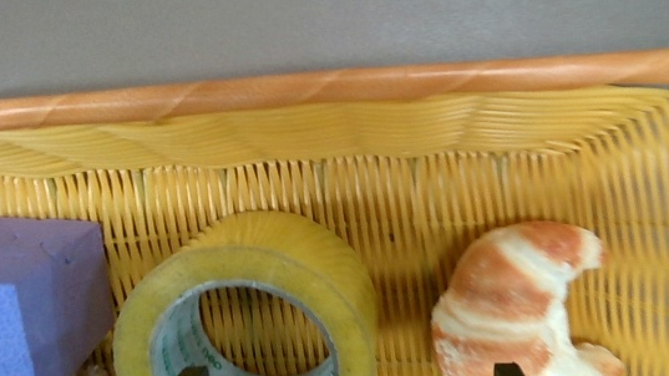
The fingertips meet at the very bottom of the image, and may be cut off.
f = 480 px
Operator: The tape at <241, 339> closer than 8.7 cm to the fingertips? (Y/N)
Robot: N
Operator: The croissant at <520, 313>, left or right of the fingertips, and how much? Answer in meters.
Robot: Close to 0.067 m to the right.
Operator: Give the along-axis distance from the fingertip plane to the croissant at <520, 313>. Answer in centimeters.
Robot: 3.6 cm along the approach axis.
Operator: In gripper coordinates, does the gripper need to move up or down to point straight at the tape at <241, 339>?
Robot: Shift down.
